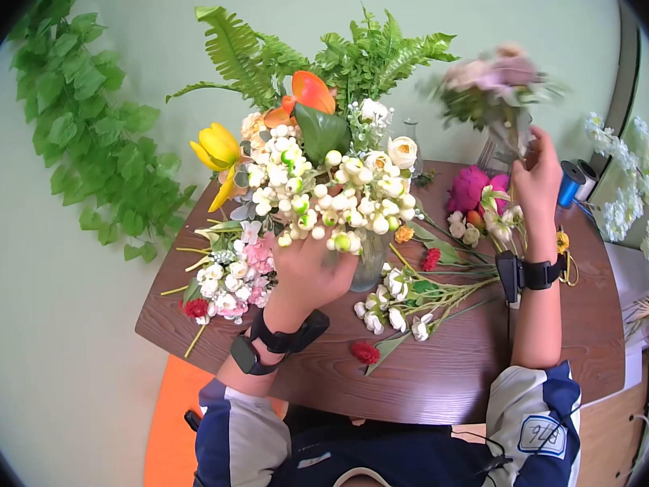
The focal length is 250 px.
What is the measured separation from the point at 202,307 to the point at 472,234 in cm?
49.9

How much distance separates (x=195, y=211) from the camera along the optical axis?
655 mm

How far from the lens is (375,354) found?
331 millimetres

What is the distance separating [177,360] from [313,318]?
801mm

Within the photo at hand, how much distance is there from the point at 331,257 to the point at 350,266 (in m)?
0.020

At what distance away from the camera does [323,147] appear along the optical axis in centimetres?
16.0

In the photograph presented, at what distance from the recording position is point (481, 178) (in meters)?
0.431

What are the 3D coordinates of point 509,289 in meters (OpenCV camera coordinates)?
(0.251, 0.061, 0.268)

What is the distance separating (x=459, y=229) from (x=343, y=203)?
36.9cm

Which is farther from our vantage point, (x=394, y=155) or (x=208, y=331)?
(x=208, y=331)

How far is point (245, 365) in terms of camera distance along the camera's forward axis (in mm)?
275

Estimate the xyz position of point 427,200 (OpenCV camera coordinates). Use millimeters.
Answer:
(230, -97, 524)

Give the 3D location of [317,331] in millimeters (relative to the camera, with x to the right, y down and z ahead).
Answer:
(-10, 114, 310)

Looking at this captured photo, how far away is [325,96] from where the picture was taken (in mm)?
165

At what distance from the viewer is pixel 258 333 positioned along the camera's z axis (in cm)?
27.5

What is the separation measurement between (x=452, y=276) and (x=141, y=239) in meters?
0.843

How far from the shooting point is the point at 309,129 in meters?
0.153

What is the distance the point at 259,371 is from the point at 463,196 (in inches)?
18.25

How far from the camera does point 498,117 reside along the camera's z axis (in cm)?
22.8
